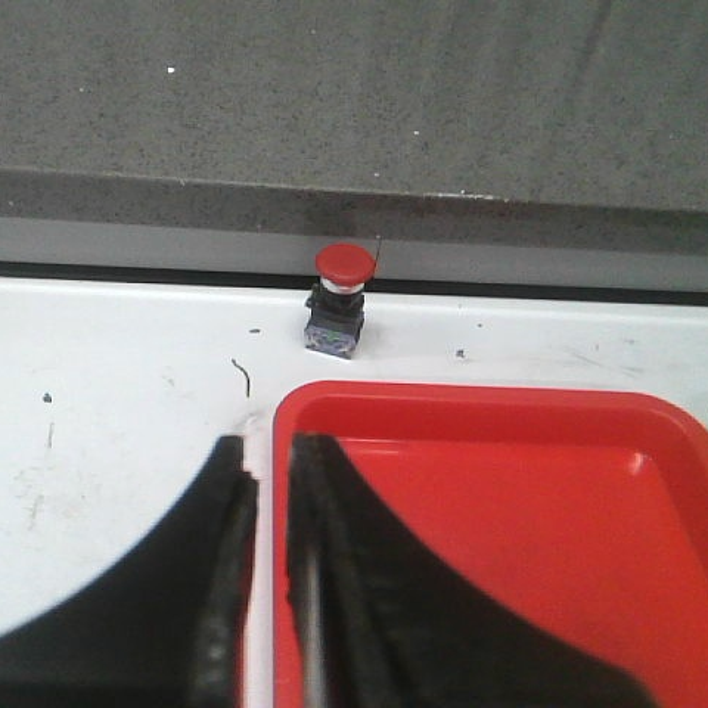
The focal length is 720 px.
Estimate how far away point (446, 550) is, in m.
0.40
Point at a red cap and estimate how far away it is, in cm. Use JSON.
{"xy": [344, 264], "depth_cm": 45.8}
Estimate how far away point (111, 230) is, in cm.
51.8
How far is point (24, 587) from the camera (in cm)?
37.3
